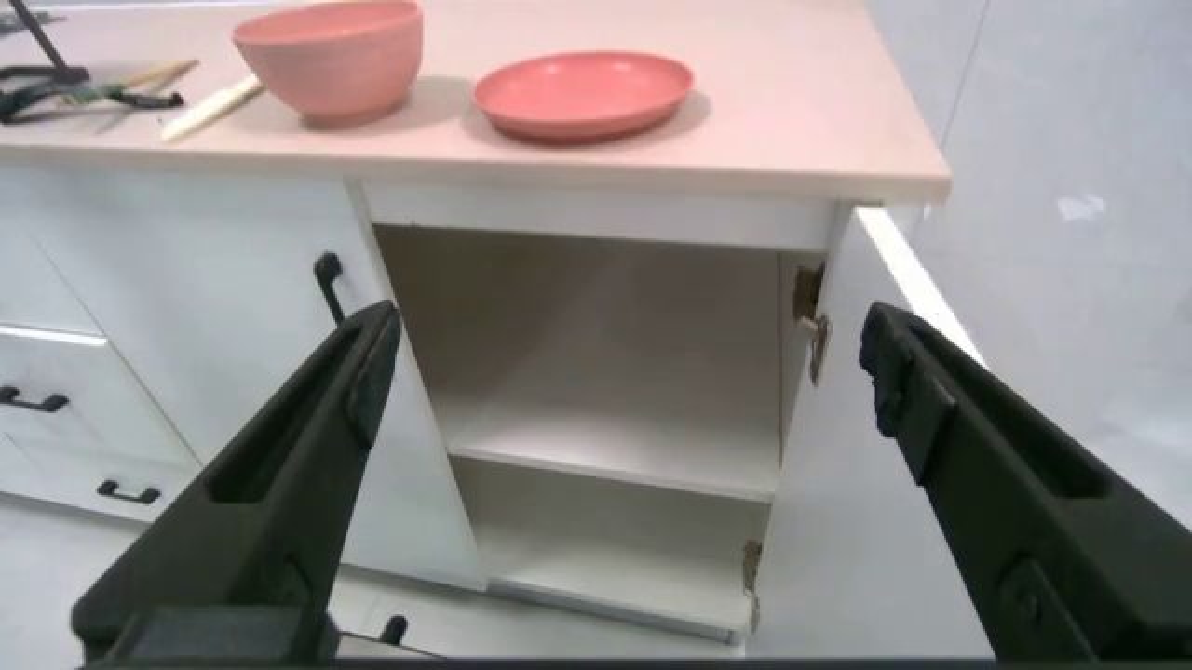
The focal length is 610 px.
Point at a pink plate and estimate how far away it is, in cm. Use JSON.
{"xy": [585, 95], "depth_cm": 50.8}
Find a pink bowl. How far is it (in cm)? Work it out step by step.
Location: (332, 53)
Edges: (252, 70), (419, 58)
Size in pixels = √((419 − 252)² + (70 − 58)²) = 167 px
Actual size ≈ 12.2 cm
Depth = focal length × actual size / size in pixels = 610 × 12.2 / 167 = 44.6 cm
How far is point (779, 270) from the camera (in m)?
0.883
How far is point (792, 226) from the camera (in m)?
0.411
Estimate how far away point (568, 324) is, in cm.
84.1
